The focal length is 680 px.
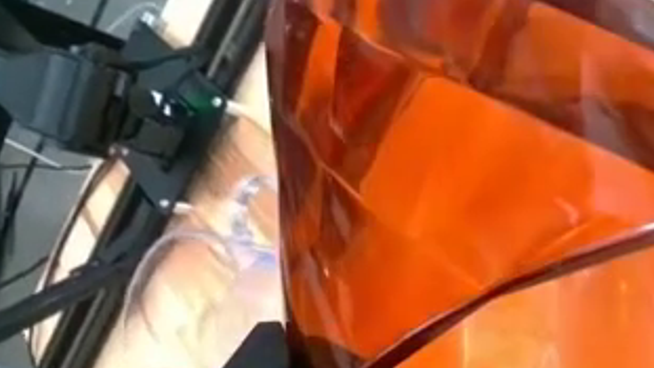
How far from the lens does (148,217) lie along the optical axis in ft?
2.083

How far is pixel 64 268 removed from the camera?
2.512 feet

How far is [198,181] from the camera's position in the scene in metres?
0.623

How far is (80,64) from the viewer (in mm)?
541

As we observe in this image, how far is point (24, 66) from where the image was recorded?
525mm

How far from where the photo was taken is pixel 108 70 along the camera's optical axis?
0.562 metres

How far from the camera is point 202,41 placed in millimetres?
635

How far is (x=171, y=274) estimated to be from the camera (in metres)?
0.621

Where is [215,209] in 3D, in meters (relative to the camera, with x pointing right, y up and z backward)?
(-0.100, -0.023, -0.598)

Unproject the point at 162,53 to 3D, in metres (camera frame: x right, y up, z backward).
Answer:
(-0.164, 0.129, -0.670)

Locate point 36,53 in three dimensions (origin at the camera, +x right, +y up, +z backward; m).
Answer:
(-0.233, 0.105, -0.529)

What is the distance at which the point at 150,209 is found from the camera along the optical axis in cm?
63.7
